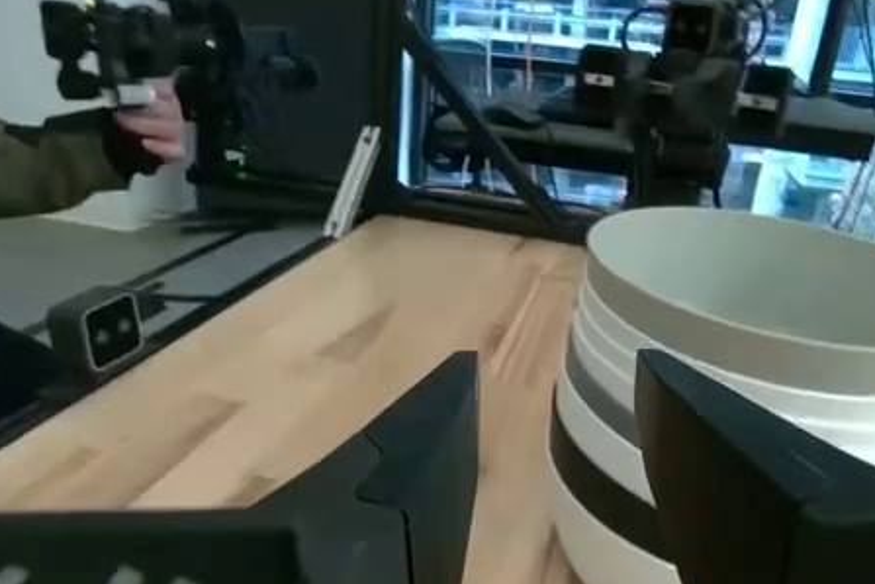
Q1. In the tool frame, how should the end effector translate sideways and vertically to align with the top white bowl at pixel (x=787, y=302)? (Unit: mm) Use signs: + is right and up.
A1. +134, -74

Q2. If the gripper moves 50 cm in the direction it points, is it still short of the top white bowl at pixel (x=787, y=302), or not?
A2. No.

